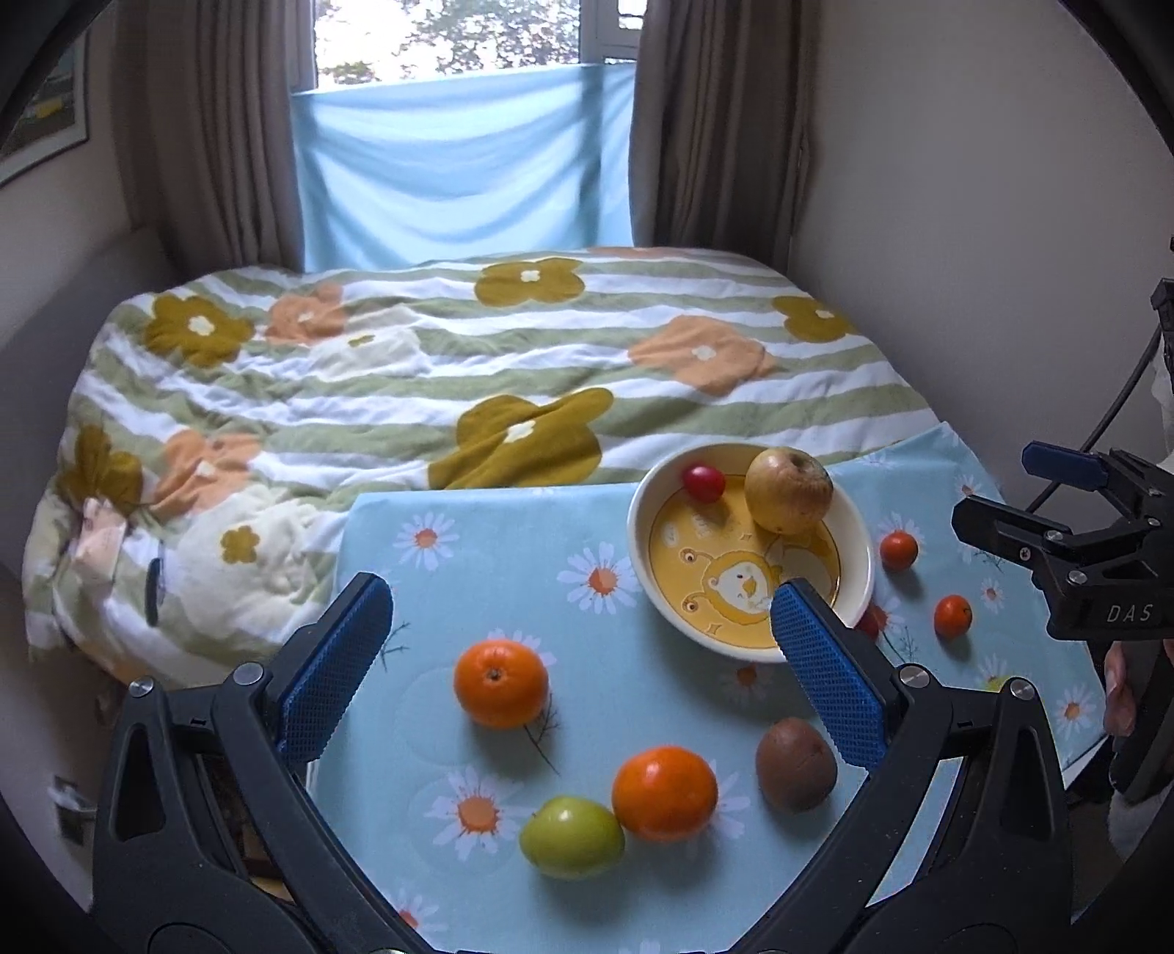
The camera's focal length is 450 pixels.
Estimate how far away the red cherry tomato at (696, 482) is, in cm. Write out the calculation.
Physical size ~ 3.7 cm
Opposite edges: (681, 478), (724, 490)
Size in the image = sqrt((724 - 681)**2 + (490 - 478)**2) = 45 px
Depth = focal length * physical size / size in the image = 450 * 3.7 / 45 = 37.0 cm
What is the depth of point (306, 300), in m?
0.99
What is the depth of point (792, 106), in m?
1.00
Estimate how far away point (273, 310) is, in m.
0.95
